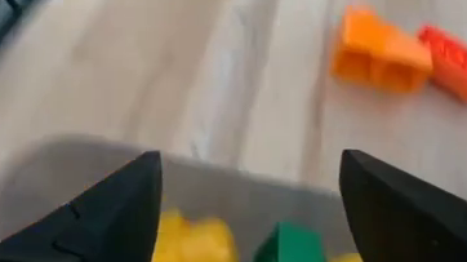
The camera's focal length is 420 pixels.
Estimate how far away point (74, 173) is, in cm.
17.0
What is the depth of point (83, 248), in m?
0.06
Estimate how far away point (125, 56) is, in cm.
30.8
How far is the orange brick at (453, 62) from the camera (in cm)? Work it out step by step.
Physical size ≈ 3.7 cm
Edge pixels: (439, 86), (465, 45)
Apparent size = √((465 − 439)² + (86 − 45)²) = 49 px
Distance from the camera = focal length × physical size / apparent size = 420 × 3.7 / 49 = 31.7 cm
